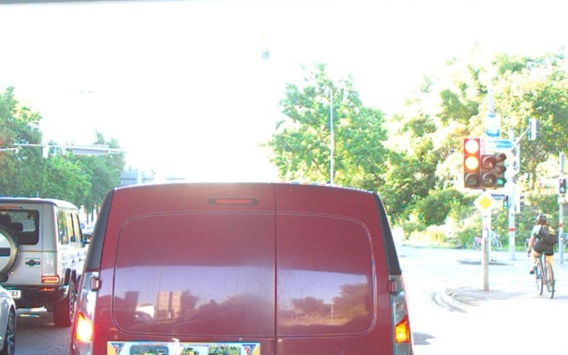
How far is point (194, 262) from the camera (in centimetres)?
506

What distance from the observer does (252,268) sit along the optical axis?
200 inches

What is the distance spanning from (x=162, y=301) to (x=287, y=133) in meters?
69.7

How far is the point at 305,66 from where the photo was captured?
250ft

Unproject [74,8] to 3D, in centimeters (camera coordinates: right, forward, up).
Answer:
(-369, 1950, 282)

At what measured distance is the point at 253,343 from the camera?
5062 mm

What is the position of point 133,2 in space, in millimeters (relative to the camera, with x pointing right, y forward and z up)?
(-2605, 19229, 2882)

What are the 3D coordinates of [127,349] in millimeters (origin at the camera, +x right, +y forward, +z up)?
(-725, 5051, -755)

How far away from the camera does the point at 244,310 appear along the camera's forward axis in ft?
16.5

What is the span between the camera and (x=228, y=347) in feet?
16.5

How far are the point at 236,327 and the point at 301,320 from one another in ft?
1.00

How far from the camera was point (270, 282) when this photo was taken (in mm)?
5066

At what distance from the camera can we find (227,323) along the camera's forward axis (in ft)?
16.5

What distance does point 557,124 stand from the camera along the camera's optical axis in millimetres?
70492
